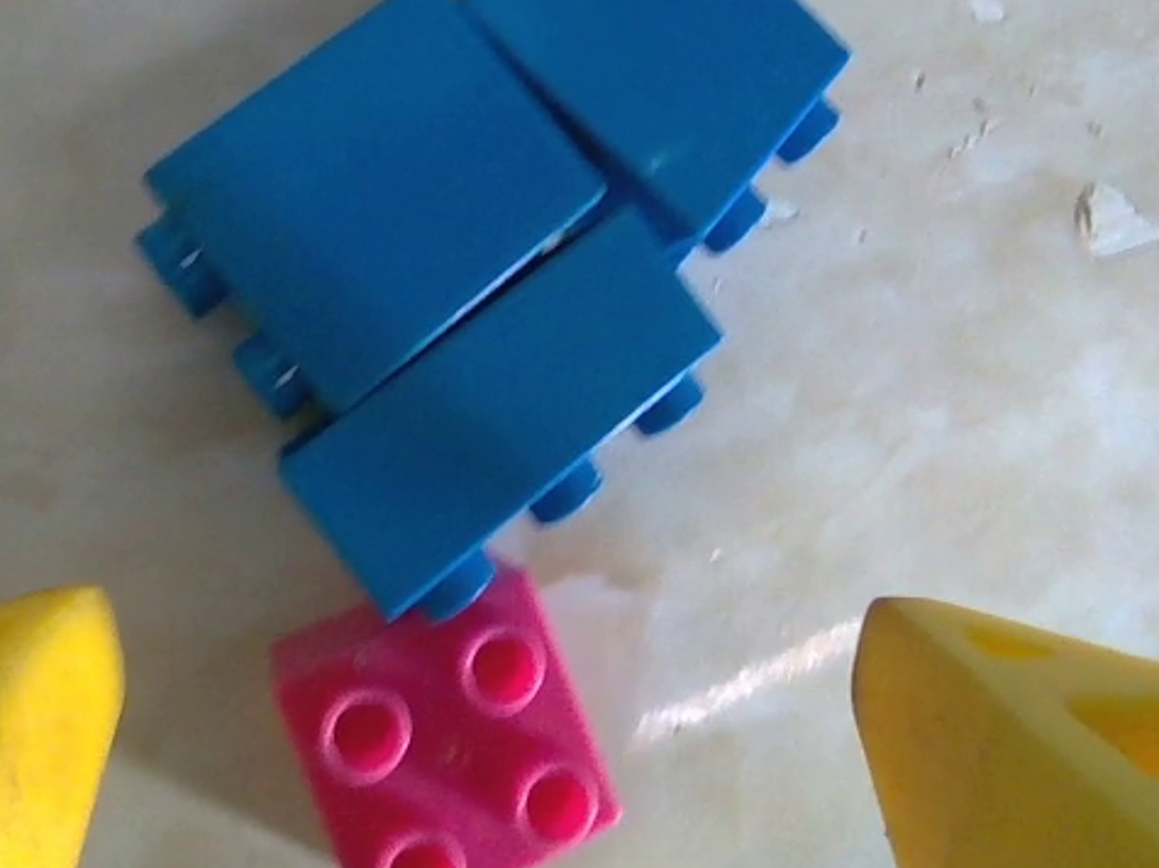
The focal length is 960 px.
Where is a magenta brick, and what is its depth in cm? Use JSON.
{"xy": [440, 737], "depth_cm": 10.5}
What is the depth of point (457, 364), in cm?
10.0
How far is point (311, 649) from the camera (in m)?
0.11
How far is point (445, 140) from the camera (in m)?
0.10
